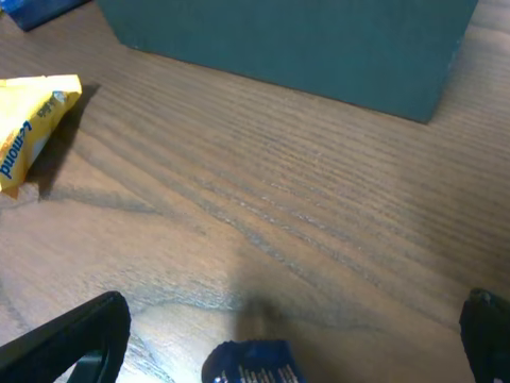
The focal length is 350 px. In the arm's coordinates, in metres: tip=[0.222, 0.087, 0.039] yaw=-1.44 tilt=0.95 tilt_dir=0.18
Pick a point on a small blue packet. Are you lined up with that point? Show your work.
Small blue packet: pixel (258, 365)
Going straight down, the gripper lands at: (300, 338)
Gap right in the image ≈ -0.013 m
Gap up in the image ≈ -0.010 m
Image right, in the arm's axes = (cos(yaw), sin(yaw)) = (cos(-1.44), sin(-1.44)) = (0.130, -0.991)
Image up, in the arm's axes = (-sin(yaw), cos(yaw)) = (0.991, 0.130)
Move = gap right · image right + gap up · image up = -0.013 · (0.130, -0.991) + (-0.010) · (0.991, 0.130) = (-0.012, 0.012) m
Goal = tip + move = (0.222, 0.087) + (-0.012, 0.012) = (0.210, 0.099) m
Distance to move = √((-0.012)² + 0.012²) = 0.017 m
Lined up (within 0.02 m)? 0.017 < 0.02, so yes
